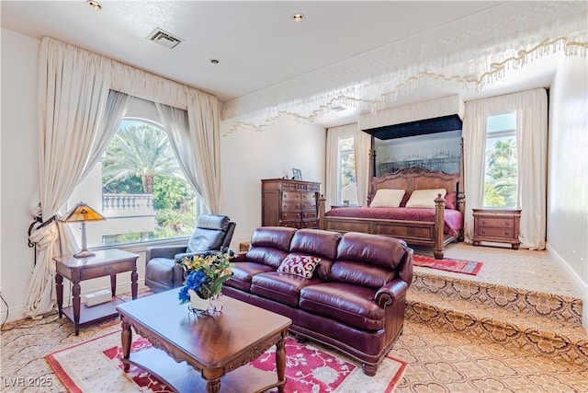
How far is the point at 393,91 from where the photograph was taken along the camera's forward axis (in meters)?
3.58

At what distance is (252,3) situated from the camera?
244 cm

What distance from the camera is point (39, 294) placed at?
3.03 meters

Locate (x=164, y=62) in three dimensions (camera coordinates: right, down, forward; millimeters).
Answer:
(-1644, -1708, 3531)

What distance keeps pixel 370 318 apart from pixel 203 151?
3640 mm

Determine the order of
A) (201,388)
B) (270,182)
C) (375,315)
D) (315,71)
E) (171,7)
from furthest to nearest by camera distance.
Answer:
(270,182) → (315,71) → (171,7) → (375,315) → (201,388)

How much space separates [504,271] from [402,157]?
3.75 meters

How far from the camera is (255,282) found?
2938 millimetres

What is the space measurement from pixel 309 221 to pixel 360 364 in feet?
14.0

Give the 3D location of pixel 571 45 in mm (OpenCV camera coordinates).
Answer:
(2234, -1211, 2229)

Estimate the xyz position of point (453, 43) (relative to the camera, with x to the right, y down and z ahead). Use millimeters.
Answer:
(1542, -1475, 2682)

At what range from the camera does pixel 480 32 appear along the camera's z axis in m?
2.54

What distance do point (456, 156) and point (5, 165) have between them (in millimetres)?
7167

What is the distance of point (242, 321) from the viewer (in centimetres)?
189

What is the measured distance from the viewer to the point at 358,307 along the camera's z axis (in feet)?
7.12

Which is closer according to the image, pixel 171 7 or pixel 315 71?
pixel 171 7

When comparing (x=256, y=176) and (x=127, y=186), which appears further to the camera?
(x=256, y=176)

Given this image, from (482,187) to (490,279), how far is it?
3.01m

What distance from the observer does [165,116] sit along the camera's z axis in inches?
167

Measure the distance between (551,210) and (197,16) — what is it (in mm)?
5668

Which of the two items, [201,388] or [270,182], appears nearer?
[201,388]

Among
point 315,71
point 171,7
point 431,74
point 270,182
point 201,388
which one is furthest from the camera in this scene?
point 270,182

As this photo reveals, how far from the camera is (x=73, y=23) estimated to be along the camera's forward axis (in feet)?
9.07
